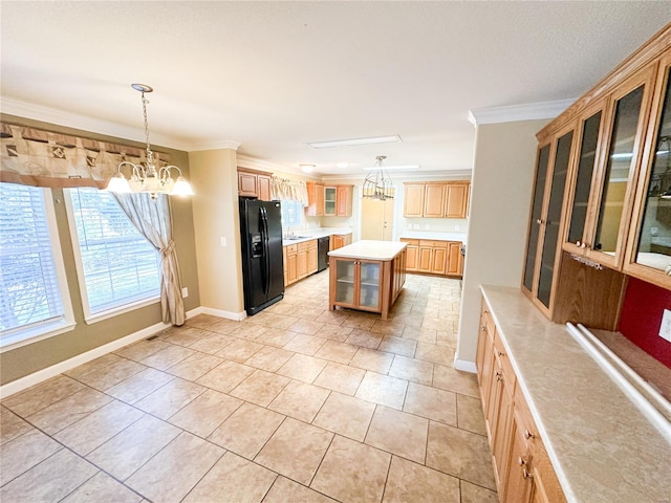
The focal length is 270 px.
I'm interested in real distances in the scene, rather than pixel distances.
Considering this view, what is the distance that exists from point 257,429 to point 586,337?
2.19 metres

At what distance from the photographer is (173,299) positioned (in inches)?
139

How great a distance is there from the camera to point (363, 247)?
14.7ft

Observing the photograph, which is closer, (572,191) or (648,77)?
(648,77)

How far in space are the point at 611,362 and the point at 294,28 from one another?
7.11 ft

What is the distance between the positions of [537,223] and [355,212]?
5344 millimetres

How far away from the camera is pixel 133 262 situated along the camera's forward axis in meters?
3.24

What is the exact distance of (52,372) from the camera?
2.56 metres

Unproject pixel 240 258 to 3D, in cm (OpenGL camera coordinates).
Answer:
(-135, -10, -386)

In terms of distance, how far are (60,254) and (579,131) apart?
4191 mm

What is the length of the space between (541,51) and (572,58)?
0.23m

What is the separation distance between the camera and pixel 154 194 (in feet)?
6.52

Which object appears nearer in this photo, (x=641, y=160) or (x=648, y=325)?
(x=641, y=160)

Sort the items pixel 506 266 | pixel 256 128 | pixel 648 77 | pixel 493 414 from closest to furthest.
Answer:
pixel 648 77 → pixel 493 414 → pixel 506 266 → pixel 256 128

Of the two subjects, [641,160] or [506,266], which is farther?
[506,266]

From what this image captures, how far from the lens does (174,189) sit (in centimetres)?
205

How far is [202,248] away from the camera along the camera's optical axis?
3.93m

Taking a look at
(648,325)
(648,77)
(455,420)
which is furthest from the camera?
(455,420)

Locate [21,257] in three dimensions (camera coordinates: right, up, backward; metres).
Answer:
(-2.71, -0.05, -2.34)

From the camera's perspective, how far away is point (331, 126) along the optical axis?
9.33 ft

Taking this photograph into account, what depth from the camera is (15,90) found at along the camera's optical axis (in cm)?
199

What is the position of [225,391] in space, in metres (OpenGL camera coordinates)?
(-0.97, -1.24, -2.40)

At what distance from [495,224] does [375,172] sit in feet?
13.9
